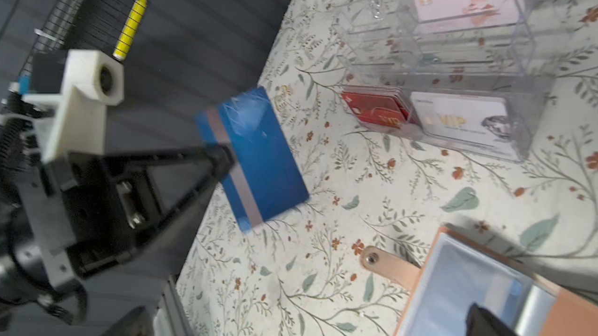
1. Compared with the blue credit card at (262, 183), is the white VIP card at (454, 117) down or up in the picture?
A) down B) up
B
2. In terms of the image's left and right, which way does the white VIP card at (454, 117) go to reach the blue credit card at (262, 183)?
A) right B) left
B
